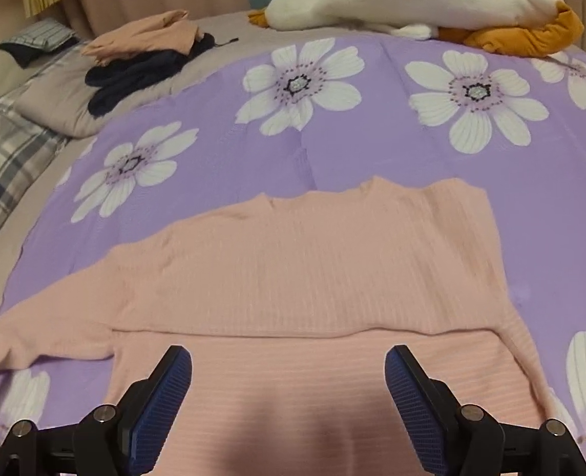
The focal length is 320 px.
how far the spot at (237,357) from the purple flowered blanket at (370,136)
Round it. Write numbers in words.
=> Thirty-two centimetres.
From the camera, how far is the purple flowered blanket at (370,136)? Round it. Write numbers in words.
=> Forty centimetres.
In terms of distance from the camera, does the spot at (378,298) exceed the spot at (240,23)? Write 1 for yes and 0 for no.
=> 0
